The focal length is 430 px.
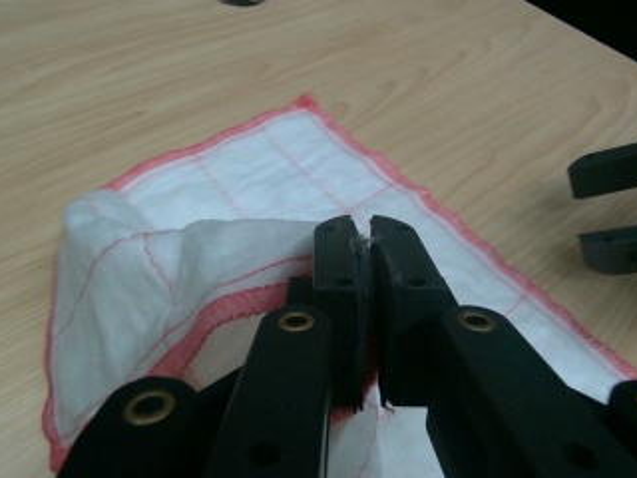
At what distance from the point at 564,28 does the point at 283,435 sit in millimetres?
480

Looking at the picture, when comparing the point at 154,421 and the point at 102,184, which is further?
the point at 102,184

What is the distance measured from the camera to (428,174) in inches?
10.45

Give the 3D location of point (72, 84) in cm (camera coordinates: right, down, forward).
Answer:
(-15.9, -10.0, 27.8)

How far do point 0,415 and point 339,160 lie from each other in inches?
7.84

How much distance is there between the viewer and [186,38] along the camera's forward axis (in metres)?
0.323

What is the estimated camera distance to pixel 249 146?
261 millimetres

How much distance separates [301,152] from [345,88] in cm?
7.8

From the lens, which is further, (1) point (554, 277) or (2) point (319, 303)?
(1) point (554, 277)

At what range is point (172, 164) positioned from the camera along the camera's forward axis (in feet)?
0.802

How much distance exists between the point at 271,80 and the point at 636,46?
385mm

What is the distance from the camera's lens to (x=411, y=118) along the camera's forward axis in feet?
0.969

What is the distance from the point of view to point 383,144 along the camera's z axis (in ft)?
0.908

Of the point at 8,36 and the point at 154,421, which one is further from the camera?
the point at 8,36

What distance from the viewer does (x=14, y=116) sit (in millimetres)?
255

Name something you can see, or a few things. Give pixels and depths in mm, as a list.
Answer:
- white cloth (277,188): 243 mm
- wooden table (48,90): 272 mm

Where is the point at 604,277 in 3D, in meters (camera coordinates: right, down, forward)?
(0.155, 0.021, 0.233)

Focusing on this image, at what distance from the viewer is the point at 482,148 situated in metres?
0.286
